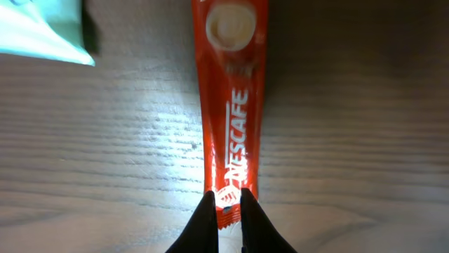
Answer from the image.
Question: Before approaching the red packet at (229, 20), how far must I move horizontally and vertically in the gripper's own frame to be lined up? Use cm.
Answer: To center the red packet at (229, 20) on the tool axis, the gripper moves 0.3 cm to the right and 7.1 cm up.

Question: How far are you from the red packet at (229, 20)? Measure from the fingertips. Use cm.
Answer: The red packet at (229, 20) lies roughly 7.4 cm from the fingertips.

